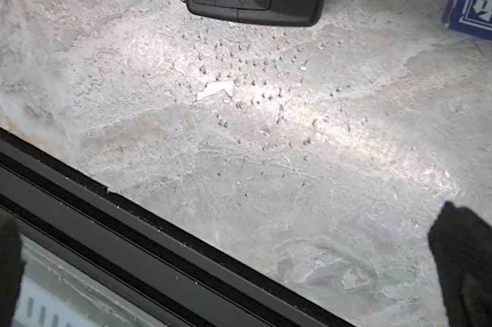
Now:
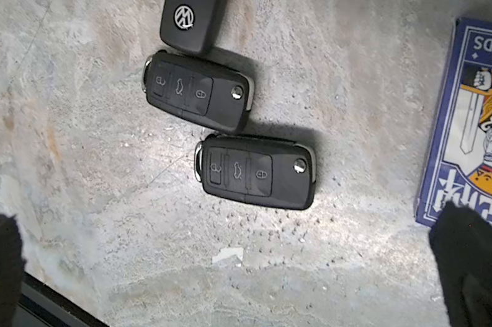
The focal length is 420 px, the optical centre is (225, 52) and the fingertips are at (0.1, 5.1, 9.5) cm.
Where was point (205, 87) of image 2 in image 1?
out of view
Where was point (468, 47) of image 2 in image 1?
out of view
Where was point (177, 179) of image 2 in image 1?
[156, 6]
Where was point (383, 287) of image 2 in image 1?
[395, 116]
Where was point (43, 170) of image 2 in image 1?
out of view
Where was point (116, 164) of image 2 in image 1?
out of view
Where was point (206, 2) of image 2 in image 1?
out of view
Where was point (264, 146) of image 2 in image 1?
out of view
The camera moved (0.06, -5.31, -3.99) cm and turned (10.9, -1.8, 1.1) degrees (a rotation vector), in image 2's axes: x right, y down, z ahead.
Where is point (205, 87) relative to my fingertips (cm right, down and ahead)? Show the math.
Match in image 1: out of view, so can't triangulate
Depth by eye ≈ 23.2 cm
Right of the camera = (x − centre x) × depth ÷ focal length = (205 − 225) × 23.2 ÷ 420 = -1.1 cm
Down from the camera = (y − centre y) × depth ÷ focal length = (87 − 52) × 23.2 ÷ 420 = 1.9 cm
Offset = (right, down, depth) − fingertips = (-1.1, 1.9, 23.2) − (0.1, 5.1, 9.5) = (-1.2, -3.2, 13.7) cm
Between the fingers? no
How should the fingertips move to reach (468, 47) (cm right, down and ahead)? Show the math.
Match in image 1: out of view, so can't triangulate
Depth by eye ≈ 18.3 cm
Right of the camera = (x − centre x) × depth ÷ focal length = (468 − 225) × 18.3 ÷ 420 = 10.6 cm
Down from the camera = (y − centre y) × depth ÷ focal length = (47 − 52) × 18.3 ÷ 420 = -0.2 cm
Offset = (right, down, depth) − fingertips = (10.6, -0.2, 18.3) − (0.1, 5.1, 9.5) = (10.5, -5.3, 8.8) cm
Between the fingers? no
